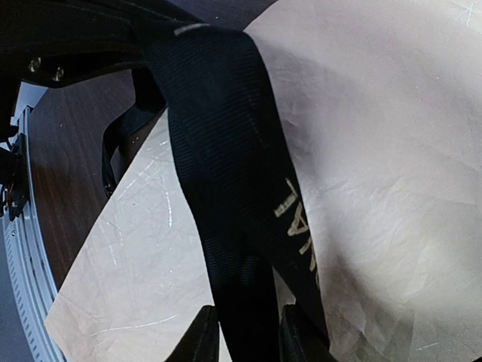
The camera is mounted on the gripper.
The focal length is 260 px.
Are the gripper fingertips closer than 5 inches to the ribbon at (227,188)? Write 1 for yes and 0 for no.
1
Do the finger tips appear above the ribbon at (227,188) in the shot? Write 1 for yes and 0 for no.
0
